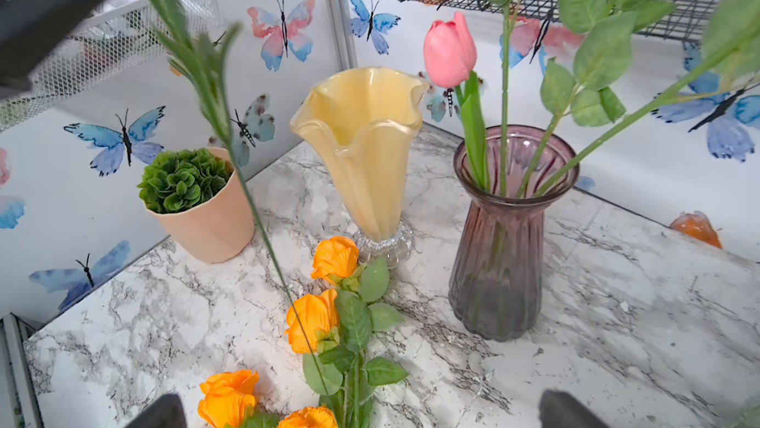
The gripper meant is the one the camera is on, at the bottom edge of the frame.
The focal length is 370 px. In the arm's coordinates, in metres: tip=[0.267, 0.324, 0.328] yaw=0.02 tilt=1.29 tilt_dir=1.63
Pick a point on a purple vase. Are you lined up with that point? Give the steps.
Purple vase: at (502, 246)
Spot straight below the gripper: below the image
Offset right in the image ≈ 0.108 m
Offset up in the image ≈ 0.187 m
Image right, in the arm's axes = (cos(yaw), sin(yaw)) = (cos(0.02), sin(0.02)) = (1.000, 0.020)
Image up, in the arm's axes = (-sin(yaw), cos(yaw)) = (-0.020, 1.000)
Move = offset right * image right + offset up * image up = 0.108 * (1.000, 0.020) + 0.187 * (-0.020, 1.000) = (0.104, 0.189) m
Target = tip + move = (0.267, 0.324) + (0.104, 0.189) = (0.371, 0.513) m
Length of the move = sqrt(0.104^2 + 0.189^2) = 0.216 m
Lined up (within 0.02 m)? 0.216 >= 0.02, so no
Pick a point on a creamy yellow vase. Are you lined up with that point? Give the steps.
Creamy yellow vase: at (366, 148)
Spot straight below the gripper: below the image
Offset right in the image ≈ -0.006 m
Offset up in the image ≈ 0.265 m
Image right, in the arm's axes = (cos(yaw), sin(yaw)) = (cos(0.02), sin(0.02)) = (1.000, 0.020)
Image up, in the arm's axes = (-sin(yaw), cos(yaw)) = (-0.020, 1.000)
Move = offset right * image right + offset up * image up = -0.006 * (1.000, 0.020) + 0.265 * (-0.020, 1.000) = (-0.011, 0.265) m
Target = tip + move = (0.267, 0.324) + (-0.011, 0.265) = (0.256, 0.589) m
Length of the move = sqrt((-0.011)^2 + 0.265^2) = 0.265 m
Lined up (within 0.02 m)? 0.265 >= 0.02, so no
